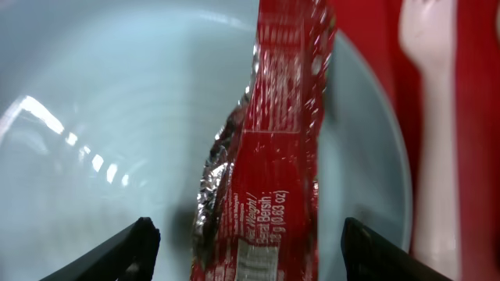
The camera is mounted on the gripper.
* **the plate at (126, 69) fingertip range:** 8.6 cm
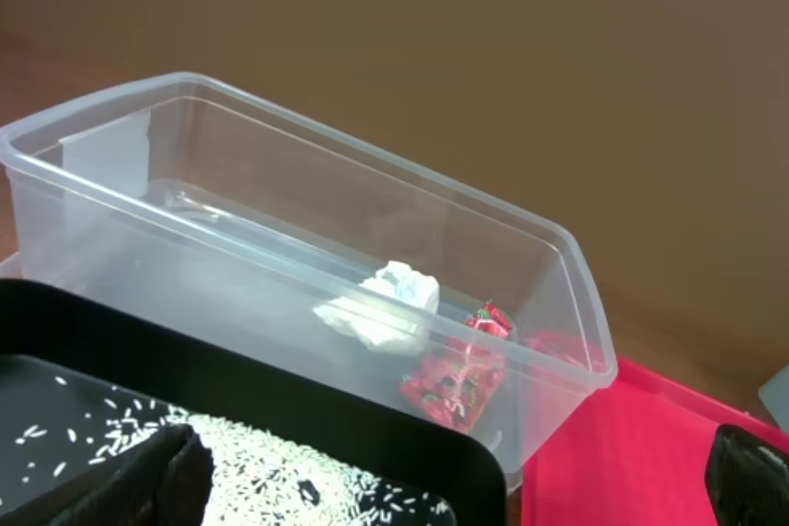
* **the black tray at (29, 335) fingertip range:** 26.5 cm
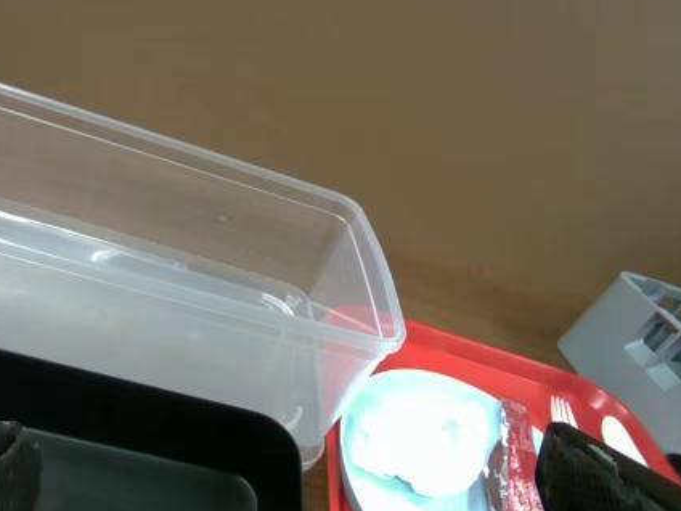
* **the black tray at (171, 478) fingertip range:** 20.3 cm
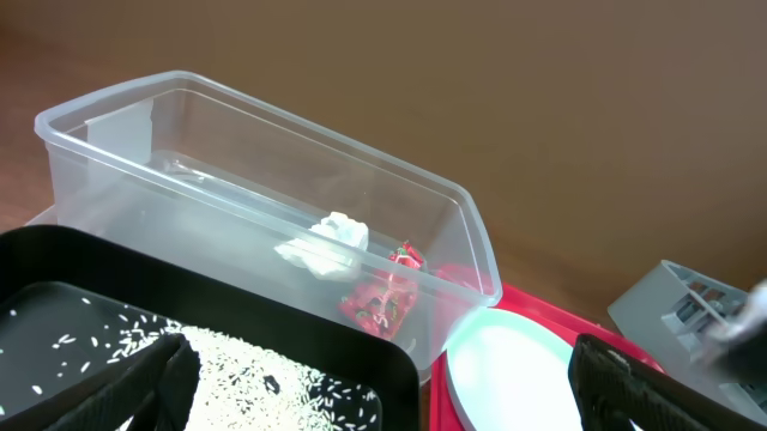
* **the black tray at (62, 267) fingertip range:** 26.5 cm
